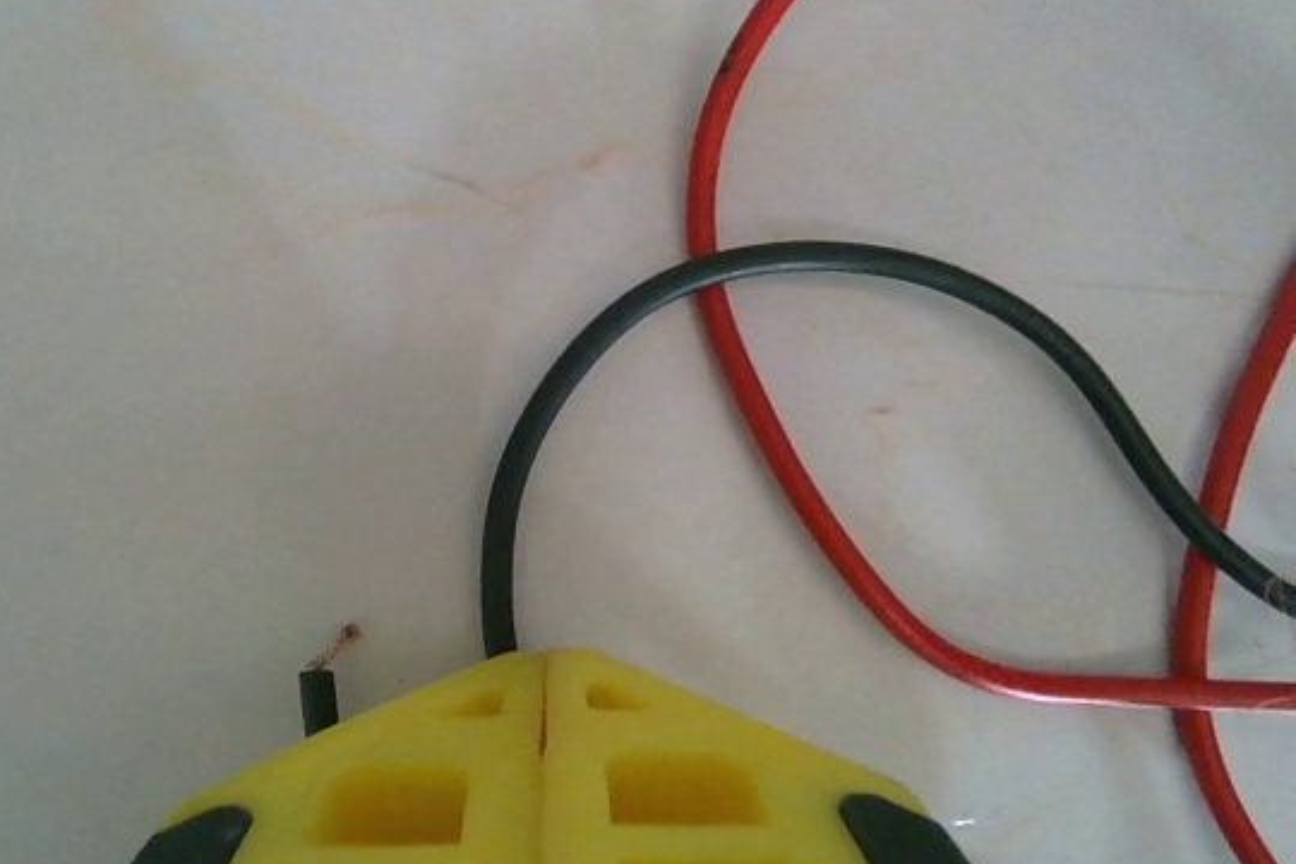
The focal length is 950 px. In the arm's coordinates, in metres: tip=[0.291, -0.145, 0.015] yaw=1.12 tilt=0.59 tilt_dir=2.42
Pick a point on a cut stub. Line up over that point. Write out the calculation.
Cut stub: pixel (322, 690)
Where the gripper would land: (541, 696)
Error right in the image ≈ -0.022 m
Error up in the image ≈ 0.002 m
Image right, in the arm's axes = (cos(yaw), sin(yaw)) = (cos(1.12), sin(1.12)) = (0.436, 0.900)
Image up, in the arm's axes = (-sin(yaw), cos(yaw)) = (-0.900, 0.436)
Move = error right × image right + error up × image up = -0.022 × (0.436, 0.900) + 0.002 × (-0.900, 0.436) = (-0.011, -0.019) m
New position = tip + move = (0.291, -0.145) + (-0.011, -0.019) = (0.280, -0.164) m
Distance to move = √((-0.011)² + (-0.019)²) = 0.022 m
Lined up already (within 0.02 m)? 0.022 ≥ 0.02, so no
